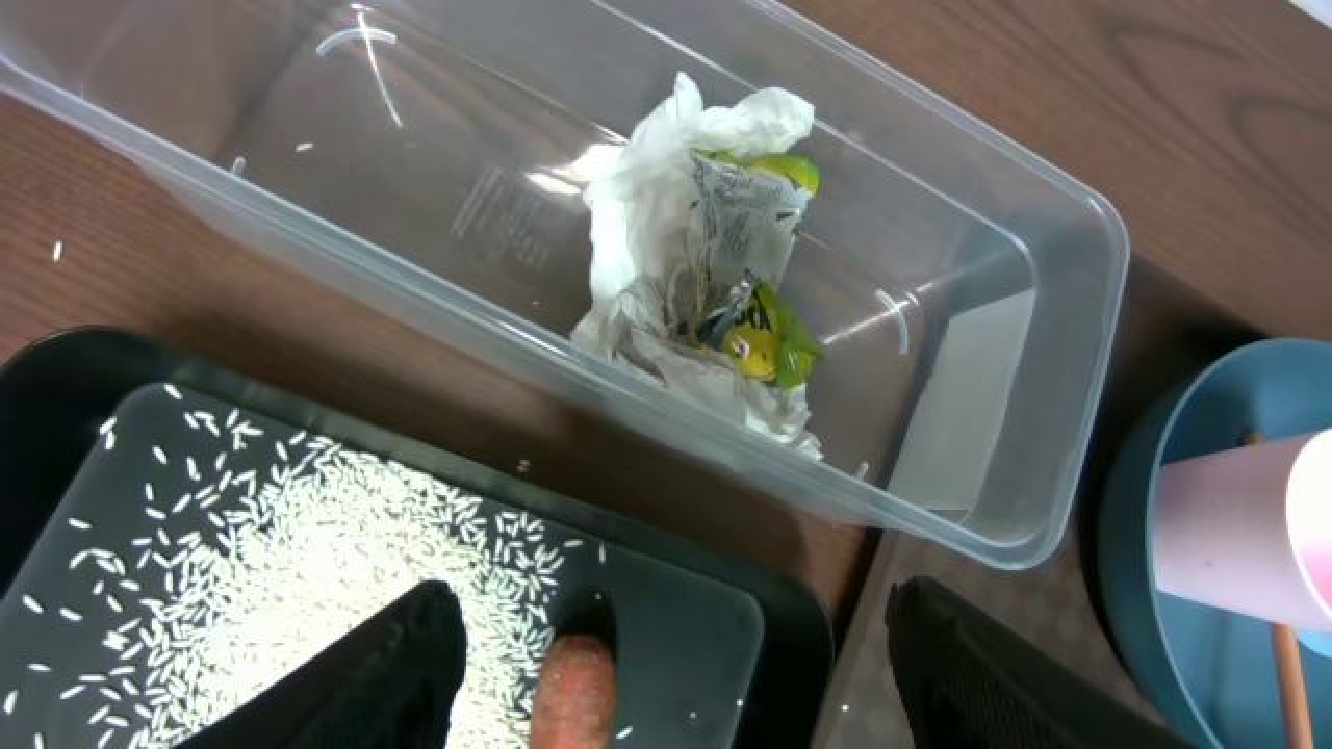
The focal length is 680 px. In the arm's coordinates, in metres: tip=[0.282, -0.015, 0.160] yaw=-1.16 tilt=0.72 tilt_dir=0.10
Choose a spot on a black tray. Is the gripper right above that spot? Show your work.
Black tray: at (67, 381)
Going straight down, the gripper lands at: (554, 560)
Error right in the image ≈ -0.156 m
Error up in the image ≈ 0.055 m
Image right, in the arm's axes = (cos(yaw), sin(yaw)) = (cos(-1.16), sin(-1.16)) = (0.399, -0.917)
Image up, in the arm's axes = (-sin(yaw), cos(yaw)) = (0.917, 0.399)
Move = error right × image right + error up × image up = -0.156 × (0.399, -0.917) + 0.055 × (0.917, 0.399) = (-0.012, 0.165) m
Target = tip + move = (0.282, -0.015) + (-0.012, 0.165) = (0.270, 0.150) m
Length of the move = √((-0.012)² + 0.165²) = 0.165 m
Lined up (within 0.02 m)? 0.165 ≥ 0.02, so no
